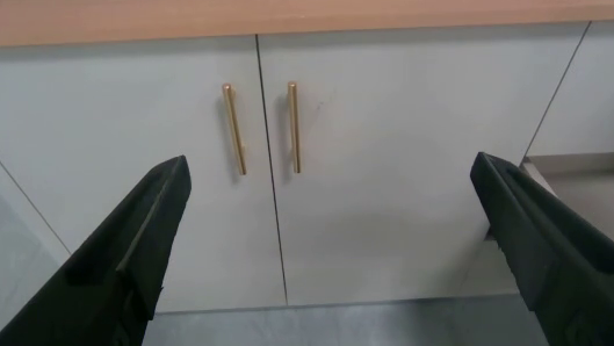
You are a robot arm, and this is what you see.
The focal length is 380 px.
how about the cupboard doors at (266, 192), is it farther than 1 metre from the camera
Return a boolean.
False
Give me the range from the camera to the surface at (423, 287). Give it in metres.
0.85 metres, roughly.
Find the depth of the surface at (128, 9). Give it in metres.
0.42 metres from the camera.
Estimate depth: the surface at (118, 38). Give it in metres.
The depth is 0.41 metres.
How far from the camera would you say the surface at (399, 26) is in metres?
About 0.41 metres from the camera.
